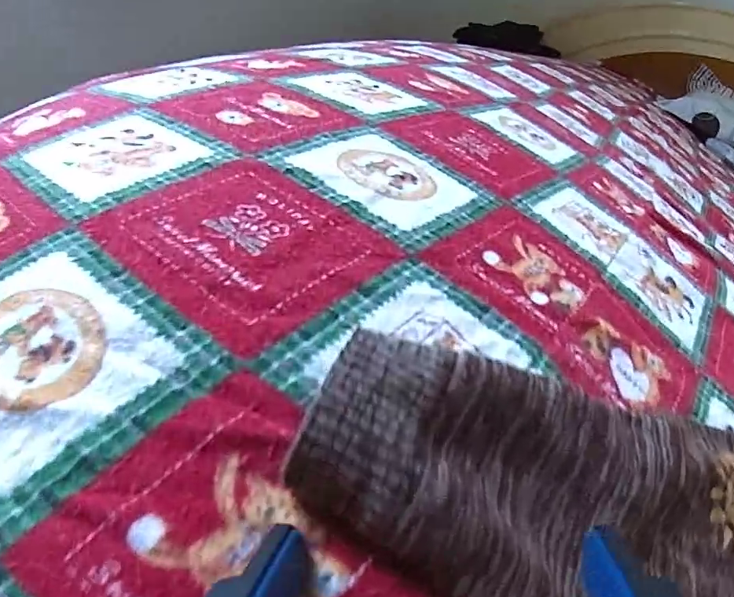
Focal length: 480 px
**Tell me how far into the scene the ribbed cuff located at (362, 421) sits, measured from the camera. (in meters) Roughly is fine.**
It's about 0.11 meters away.

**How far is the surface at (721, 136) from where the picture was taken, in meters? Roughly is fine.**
0.97 meters.

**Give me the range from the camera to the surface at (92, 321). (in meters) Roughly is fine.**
It's roughly 0.14 meters from the lens.

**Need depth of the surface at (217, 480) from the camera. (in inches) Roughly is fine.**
About 4 inches.

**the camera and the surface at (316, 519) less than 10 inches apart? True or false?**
True

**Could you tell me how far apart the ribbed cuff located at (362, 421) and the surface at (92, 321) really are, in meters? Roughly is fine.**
Somewhere around 0.09 meters.

